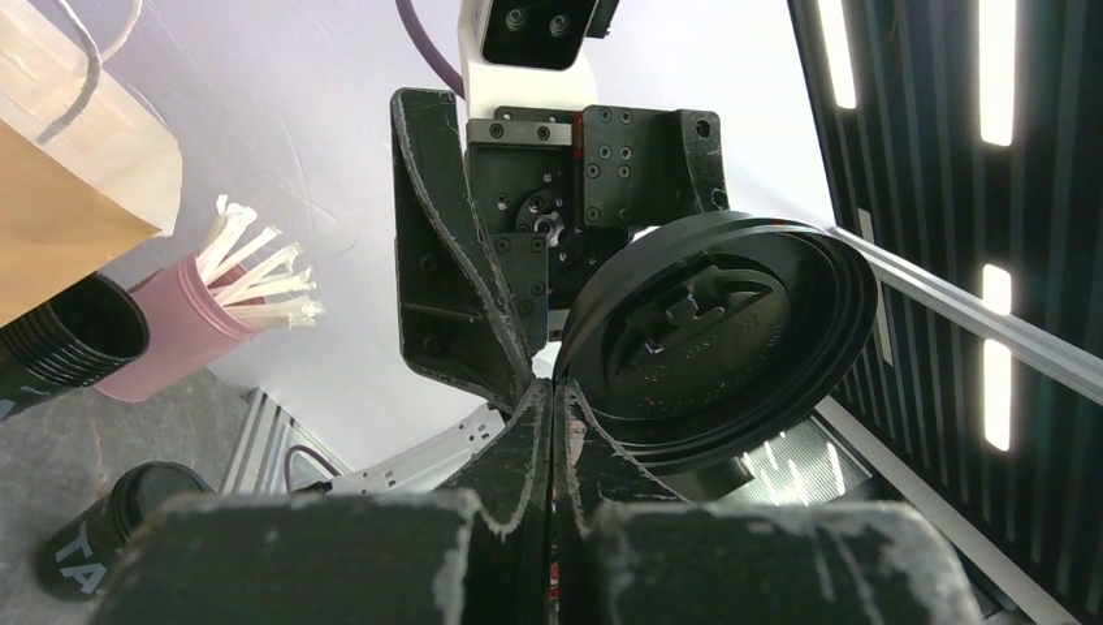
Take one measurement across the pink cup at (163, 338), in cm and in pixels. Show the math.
Physical size: about 10.0 cm
Opposite edges: (136, 291), (185, 375)
Apparent size = sqrt((185 - 136)^2 + (375 - 291)^2) = 97 px
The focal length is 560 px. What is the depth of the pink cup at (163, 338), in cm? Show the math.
Depth = focal length * physical size / apparent size = 560 * 10.0 / 97 = 57.7 cm
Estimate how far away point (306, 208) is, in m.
0.733
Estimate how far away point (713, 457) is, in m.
0.182
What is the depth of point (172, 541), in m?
0.032
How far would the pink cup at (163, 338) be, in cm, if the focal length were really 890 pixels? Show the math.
Depth = focal length * physical size / apparent size = 890 * 10.0 / 97 = 91.8 cm
